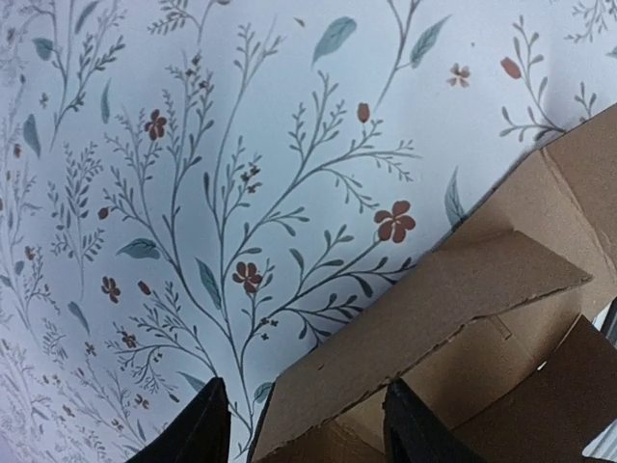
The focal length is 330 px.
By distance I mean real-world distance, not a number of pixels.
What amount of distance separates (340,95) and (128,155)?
112mm

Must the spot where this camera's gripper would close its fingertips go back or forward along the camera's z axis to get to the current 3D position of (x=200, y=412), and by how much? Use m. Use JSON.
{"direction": "back", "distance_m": 0.021}

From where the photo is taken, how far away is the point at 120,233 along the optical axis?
0.17m

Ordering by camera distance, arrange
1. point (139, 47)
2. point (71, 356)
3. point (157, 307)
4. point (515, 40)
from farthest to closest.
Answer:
point (71, 356)
point (157, 307)
point (139, 47)
point (515, 40)

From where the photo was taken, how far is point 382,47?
12.1cm

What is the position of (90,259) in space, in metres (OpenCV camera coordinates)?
(-0.135, 0.021, 0.175)

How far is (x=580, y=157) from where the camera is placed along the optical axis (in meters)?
0.11

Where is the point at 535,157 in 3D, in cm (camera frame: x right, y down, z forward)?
(10.0, -3.0, 11.8)

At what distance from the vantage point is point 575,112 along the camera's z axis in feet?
0.36

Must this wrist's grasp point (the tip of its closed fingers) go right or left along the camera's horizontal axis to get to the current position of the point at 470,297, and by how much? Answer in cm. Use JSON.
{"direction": "right", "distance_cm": 5.2}

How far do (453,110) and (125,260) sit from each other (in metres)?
0.18

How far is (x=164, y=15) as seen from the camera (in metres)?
0.13

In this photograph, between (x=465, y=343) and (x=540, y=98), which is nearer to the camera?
(x=540, y=98)

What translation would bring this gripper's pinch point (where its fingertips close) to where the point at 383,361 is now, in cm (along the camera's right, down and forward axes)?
(2.5, -0.9, 0.6)

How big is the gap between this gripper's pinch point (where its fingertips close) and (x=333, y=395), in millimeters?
16

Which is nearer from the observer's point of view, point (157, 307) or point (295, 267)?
point (295, 267)

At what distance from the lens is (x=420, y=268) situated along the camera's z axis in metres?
0.14

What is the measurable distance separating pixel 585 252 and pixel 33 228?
338 millimetres

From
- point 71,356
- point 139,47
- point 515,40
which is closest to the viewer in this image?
point 515,40

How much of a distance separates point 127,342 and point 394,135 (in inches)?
7.85

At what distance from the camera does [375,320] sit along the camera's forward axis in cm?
12.9

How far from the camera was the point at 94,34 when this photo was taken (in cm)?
14.1

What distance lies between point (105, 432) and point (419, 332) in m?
0.30

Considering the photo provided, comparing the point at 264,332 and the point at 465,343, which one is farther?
the point at 264,332

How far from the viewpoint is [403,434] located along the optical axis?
0.236 ft

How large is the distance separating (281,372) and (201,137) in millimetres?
128

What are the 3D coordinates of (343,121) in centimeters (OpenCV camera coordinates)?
(1.6, -4.4, 13.2)
